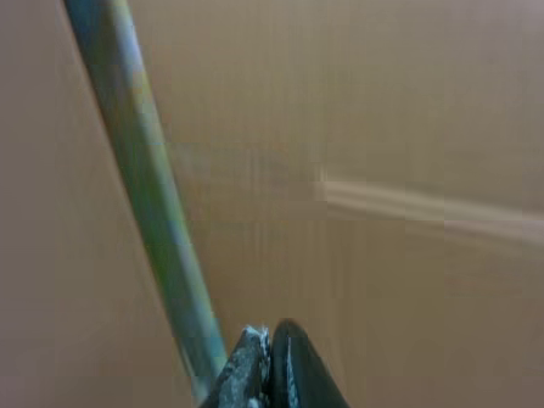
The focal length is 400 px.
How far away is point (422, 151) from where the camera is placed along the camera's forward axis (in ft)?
0.95

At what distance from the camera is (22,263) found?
0.38m

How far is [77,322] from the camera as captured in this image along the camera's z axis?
43.5cm

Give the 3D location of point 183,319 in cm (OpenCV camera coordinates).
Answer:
(-12.5, 16.4, 56.2)

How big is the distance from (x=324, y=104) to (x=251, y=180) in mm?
126

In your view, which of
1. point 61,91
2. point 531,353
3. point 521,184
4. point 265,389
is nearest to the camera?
point 265,389

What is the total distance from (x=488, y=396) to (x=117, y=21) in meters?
0.52

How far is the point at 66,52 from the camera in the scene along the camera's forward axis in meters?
0.37

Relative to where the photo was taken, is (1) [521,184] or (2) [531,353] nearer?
(1) [521,184]

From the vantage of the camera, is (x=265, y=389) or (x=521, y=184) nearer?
(x=265, y=389)

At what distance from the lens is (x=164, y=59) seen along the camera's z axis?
0.39 meters

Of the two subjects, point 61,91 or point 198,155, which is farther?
point 198,155

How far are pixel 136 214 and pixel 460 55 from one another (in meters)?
0.37

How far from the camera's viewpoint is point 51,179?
1.261 feet

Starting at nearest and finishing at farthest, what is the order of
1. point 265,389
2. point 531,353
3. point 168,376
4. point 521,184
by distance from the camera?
point 265,389 → point 521,184 → point 531,353 → point 168,376

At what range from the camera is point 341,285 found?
0.41m

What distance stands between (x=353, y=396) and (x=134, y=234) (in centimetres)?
34.3

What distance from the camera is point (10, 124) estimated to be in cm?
34.9

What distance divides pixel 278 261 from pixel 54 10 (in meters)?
0.33

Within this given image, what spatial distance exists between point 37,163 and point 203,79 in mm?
174

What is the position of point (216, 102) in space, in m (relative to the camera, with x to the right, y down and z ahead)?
(-0.054, -0.097, 0.382)

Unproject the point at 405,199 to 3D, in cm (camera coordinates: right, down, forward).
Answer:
(11.0, -0.4, 31.9)

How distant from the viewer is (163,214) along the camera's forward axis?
19.71 inches
